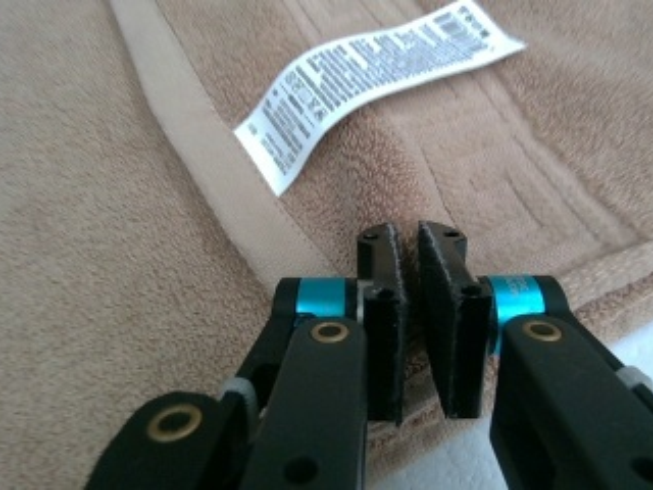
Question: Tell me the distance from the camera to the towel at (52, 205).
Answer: The towel at (52, 205) sits about 175 mm away.

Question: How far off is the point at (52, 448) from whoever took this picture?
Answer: Maybe 105 mm.

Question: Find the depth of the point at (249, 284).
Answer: Looks like 142 mm.

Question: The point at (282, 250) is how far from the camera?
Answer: It's roughly 148 mm from the lens.

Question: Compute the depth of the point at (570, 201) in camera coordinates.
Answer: Estimated at 147 mm.

